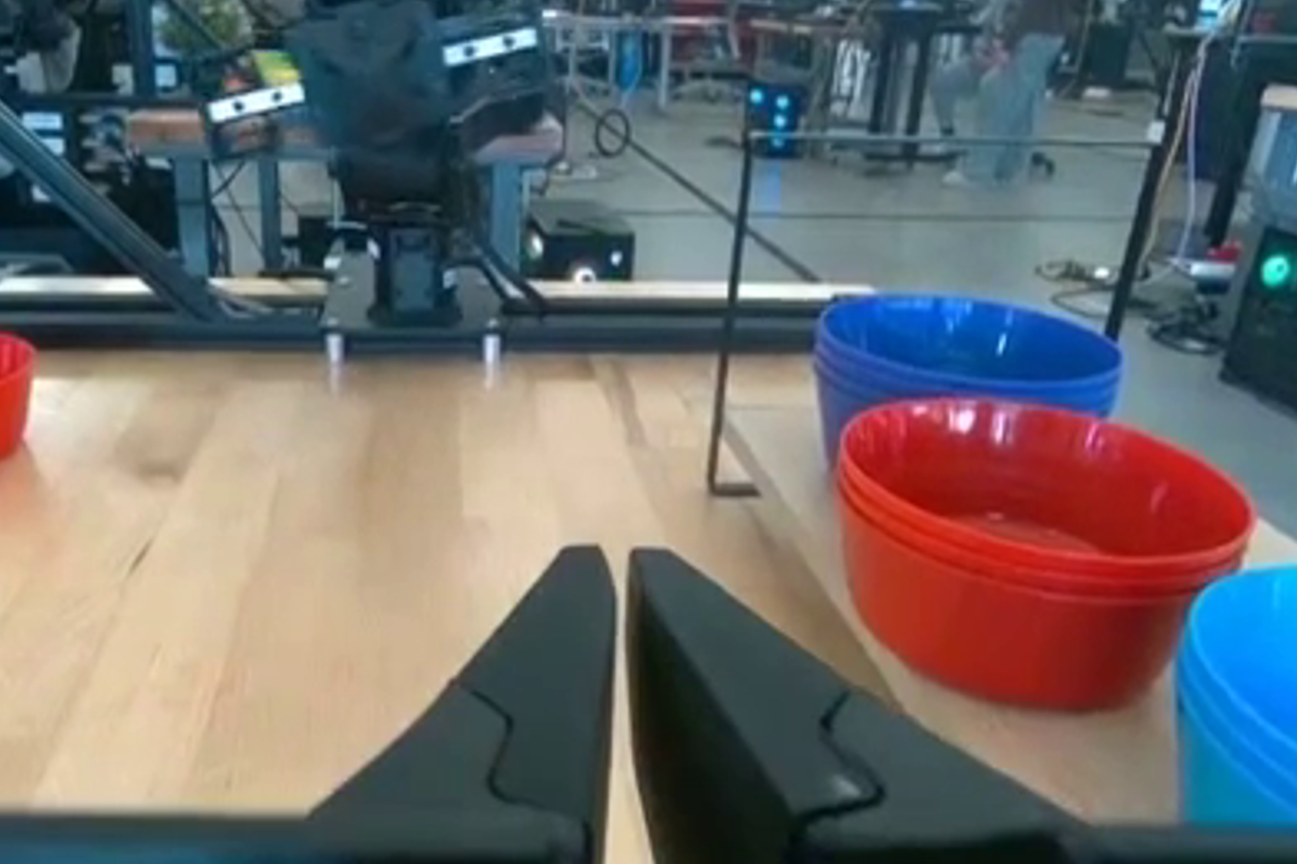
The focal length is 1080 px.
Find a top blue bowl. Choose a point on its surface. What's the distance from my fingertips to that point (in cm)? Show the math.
Where the fingertips would meet: pixel (634, 635), depth ≈ 10.9 cm
Top blue bowl: pixel (984, 342), depth ≈ 50.9 cm
Ahead = object depth - fingertip depth = 50.9 - 10.9 = 40.0 cm
Right of the fingertips ≈ 20.5 cm
Down from the fingertips ≈ -7.0 cm
Total distance = √(ahead² + right² + down²) = √(40.0² + 20.5² + (-7.0)²) = 45.5 cm
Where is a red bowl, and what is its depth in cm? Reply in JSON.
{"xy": [1050, 488], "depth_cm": 41.0}
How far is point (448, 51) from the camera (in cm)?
55.8
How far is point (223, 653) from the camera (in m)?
0.46
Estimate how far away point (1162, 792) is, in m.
0.32
